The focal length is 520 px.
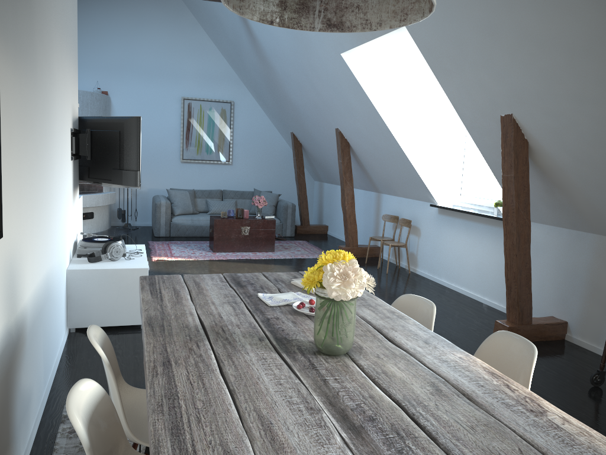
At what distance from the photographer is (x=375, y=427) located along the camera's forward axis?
53.4 inches

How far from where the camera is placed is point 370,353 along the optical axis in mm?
1860

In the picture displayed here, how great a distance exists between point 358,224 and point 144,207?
4048 mm

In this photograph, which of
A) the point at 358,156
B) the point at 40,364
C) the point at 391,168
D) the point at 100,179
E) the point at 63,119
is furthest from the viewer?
the point at 358,156

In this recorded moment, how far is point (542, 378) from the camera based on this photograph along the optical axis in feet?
12.1

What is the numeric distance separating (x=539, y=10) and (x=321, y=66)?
353 cm

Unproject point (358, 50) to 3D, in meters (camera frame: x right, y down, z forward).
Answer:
(0.58, -1.87, 5.55)

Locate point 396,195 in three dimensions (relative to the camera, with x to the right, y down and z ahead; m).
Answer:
(1.32, -0.45, 7.44)

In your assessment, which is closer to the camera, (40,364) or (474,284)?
(40,364)

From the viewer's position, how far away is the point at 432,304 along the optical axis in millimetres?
2512

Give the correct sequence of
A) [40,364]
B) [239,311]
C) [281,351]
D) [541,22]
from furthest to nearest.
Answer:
1. [541,22]
2. [40,364]
3. [239,311]
4. [281,351]

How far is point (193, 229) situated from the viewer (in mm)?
8827

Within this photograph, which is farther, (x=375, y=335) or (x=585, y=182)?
(x=585, y=182)

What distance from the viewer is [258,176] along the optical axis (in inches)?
408

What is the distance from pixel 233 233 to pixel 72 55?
3.71 m

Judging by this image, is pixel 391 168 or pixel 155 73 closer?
pixel 391 168

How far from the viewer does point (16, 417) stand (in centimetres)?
225

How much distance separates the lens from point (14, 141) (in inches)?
85.8

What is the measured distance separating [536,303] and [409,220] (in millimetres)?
2283

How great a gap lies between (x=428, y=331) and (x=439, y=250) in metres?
4.43

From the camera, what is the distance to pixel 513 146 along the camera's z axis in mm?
4114

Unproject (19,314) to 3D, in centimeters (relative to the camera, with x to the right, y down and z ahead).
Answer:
(-124, 38, 230)

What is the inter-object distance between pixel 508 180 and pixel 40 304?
136 inches
